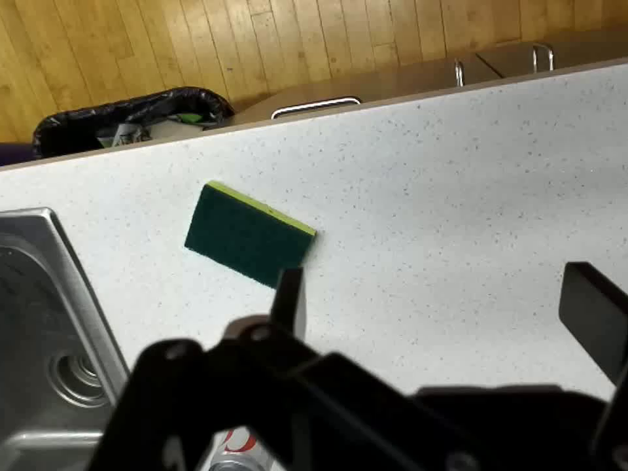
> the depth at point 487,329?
It's about 17.9 in away.
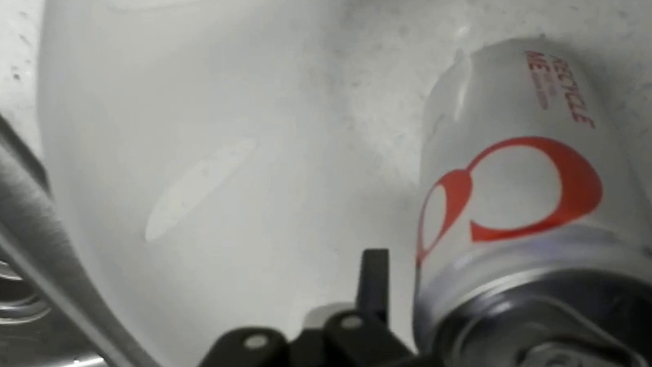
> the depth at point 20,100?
It's about 8.7 in away.
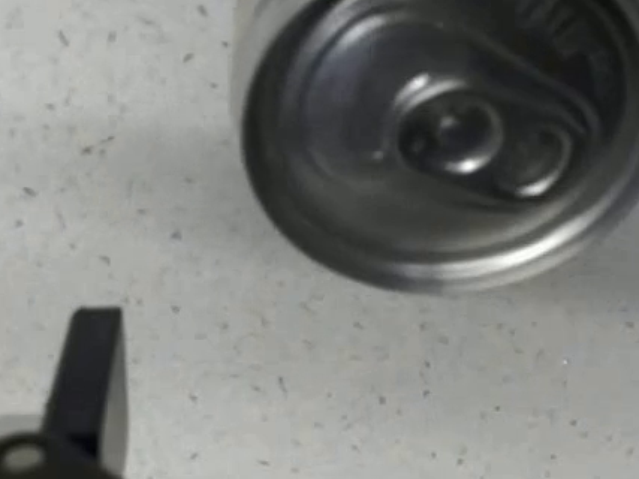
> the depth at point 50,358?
It's about 12.0 in away.
